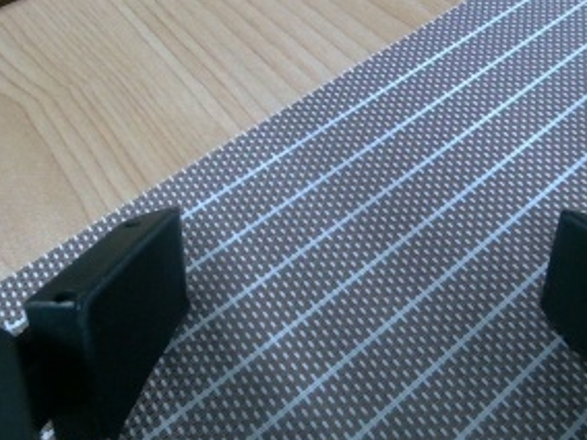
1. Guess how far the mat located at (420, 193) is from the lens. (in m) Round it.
That's 0.11 m.
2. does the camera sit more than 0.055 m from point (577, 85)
Yes
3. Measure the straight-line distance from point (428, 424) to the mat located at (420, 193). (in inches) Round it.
Approximately 2 in.
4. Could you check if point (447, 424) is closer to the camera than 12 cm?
Yes
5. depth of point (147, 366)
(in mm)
Roughly 78 mm from the viewpoint.
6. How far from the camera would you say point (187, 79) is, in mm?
It's roughly 135 mm from the lens.
